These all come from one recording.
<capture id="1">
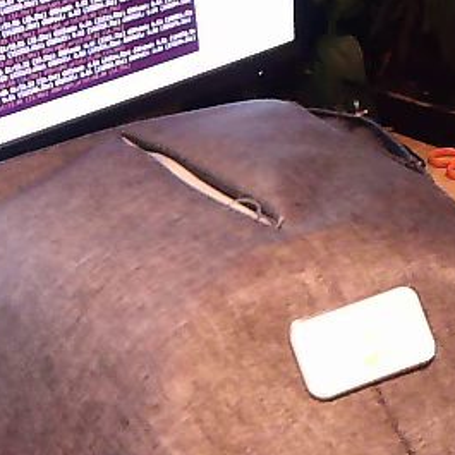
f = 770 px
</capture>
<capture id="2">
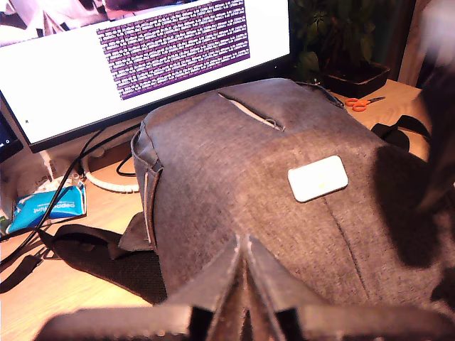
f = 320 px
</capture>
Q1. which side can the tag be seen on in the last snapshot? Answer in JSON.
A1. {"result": "right"}

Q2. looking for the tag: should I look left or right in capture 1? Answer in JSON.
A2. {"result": "right"}

